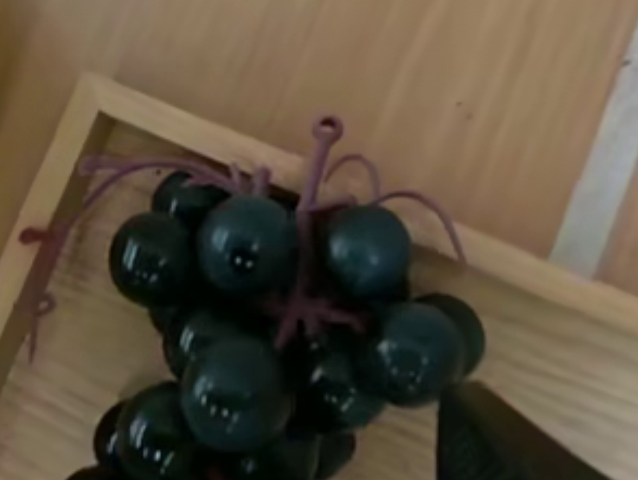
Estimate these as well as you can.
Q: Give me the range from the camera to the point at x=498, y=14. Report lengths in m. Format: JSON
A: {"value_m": 0.220}
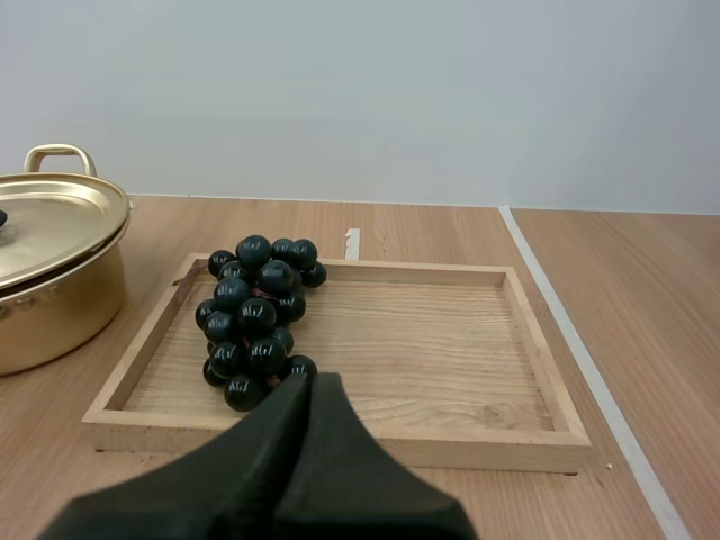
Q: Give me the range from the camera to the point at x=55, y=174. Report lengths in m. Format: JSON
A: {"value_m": 0.342}
